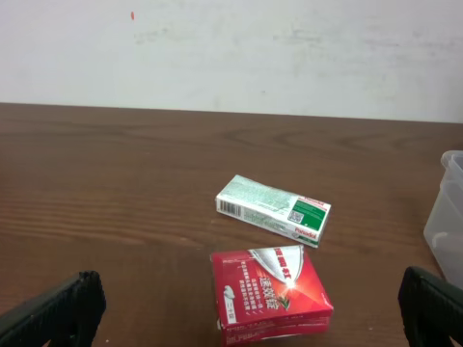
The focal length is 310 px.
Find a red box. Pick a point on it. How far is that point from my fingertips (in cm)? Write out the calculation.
Where the fingertips would meet: at (241, 284), depth ≈ 9.5 cm
Red box: at (273, 302), depth ≈ 23.3 cm
Forward = object depth - fingertip depth = 23.3 - 9.5 = 13.8 cm
Right of the fingertips ≈ 2.3 cm
Down from the fingertips ≈ 6.2 cm
Distance = √(forward² + right² + down²) = √(13.8² + 2.3² + 6.2²) = 15.3 cm
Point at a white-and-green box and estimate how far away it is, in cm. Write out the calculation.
Pixel: (277, 210)
Opposite edges: (220, 191), (324, 226)
Size in the image = √((324 - 220)² + (226 - 191)²) = 110 px
Physical size ≈ 11.8 cm
Distance from the camera = focal length × physical size / size in the image = 310 × 11.8 / 110 = 33.3 cm
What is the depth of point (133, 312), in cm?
26.0
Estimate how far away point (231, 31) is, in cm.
52.2
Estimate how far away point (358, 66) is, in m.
0.549
